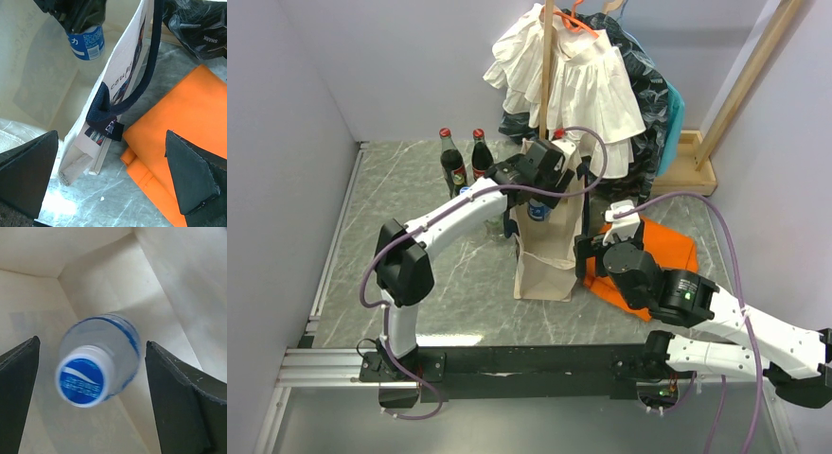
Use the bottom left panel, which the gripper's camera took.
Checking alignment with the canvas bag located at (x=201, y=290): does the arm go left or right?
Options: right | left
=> right
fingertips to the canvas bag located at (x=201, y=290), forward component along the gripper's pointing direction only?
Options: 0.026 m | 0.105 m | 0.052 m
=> 0.052 m
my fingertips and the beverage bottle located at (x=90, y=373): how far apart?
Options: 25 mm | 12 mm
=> 25 mm
